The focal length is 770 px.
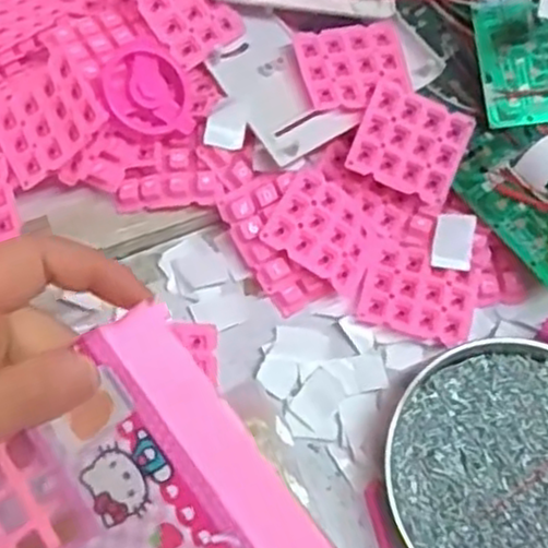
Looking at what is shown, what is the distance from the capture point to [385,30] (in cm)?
44.3

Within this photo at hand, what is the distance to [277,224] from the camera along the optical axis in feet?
1.349

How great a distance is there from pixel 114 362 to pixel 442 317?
0.217 m

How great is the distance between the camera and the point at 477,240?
42.6cm

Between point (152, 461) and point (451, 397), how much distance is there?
21.0 cm

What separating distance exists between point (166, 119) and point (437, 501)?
0.240 metres

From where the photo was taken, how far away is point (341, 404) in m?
0.404

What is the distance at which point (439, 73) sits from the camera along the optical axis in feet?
1.476

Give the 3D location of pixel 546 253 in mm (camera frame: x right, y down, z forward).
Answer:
(144, -10, 414)

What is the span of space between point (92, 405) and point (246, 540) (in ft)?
0.229

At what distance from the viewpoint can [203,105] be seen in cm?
42.2

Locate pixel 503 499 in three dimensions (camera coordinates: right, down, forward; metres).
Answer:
(0.114, 0.112, 0.384)

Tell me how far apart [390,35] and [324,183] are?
3.76 inches

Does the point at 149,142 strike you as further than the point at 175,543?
Yes

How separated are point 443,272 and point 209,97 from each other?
16.0 cm

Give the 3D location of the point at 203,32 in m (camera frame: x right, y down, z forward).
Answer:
(-0.039, -0.133, 0.429)

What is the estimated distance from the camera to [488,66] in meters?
0.436

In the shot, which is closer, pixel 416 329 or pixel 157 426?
pixel 157 426

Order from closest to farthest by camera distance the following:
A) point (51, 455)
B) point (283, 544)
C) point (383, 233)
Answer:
1. point (283, 544)
2. point (51, 455)
3. point (383, 233)

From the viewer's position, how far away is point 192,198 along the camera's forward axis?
0.418 m

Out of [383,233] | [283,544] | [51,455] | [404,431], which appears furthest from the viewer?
[383,233]

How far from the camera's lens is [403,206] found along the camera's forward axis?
44.3cm

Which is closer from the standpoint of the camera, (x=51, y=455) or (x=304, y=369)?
(x=51, y=455)
